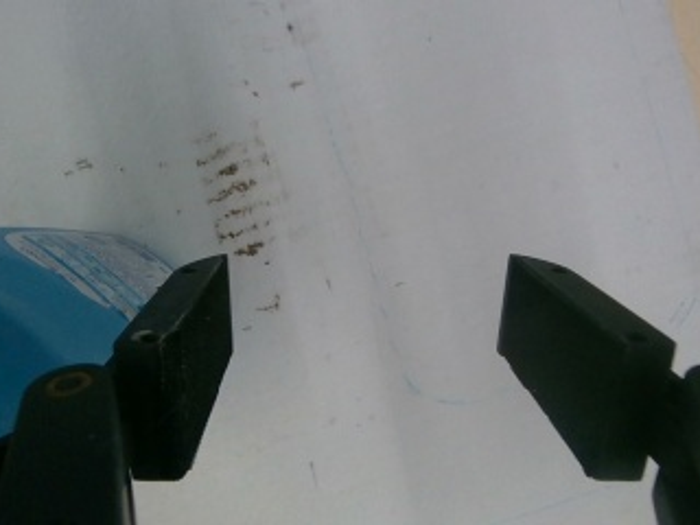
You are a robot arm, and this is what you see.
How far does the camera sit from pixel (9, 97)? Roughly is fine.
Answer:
10 inches.
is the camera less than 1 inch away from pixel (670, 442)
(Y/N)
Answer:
N.
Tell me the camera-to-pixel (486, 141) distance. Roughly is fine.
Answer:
11 inches.
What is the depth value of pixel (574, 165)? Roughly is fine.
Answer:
11 inches.
